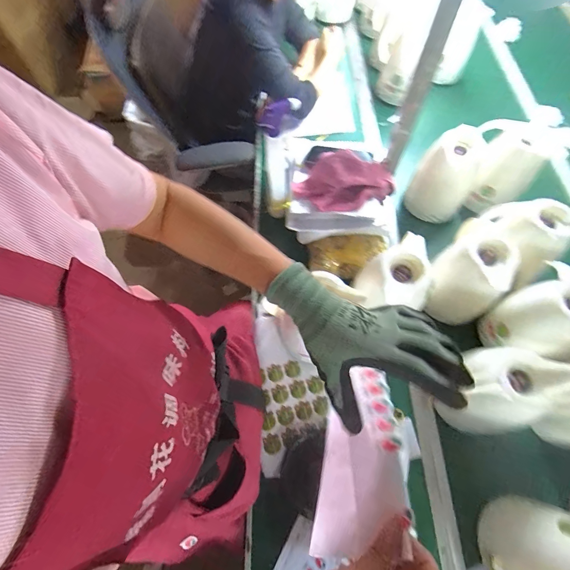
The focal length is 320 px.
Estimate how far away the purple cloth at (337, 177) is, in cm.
70.5
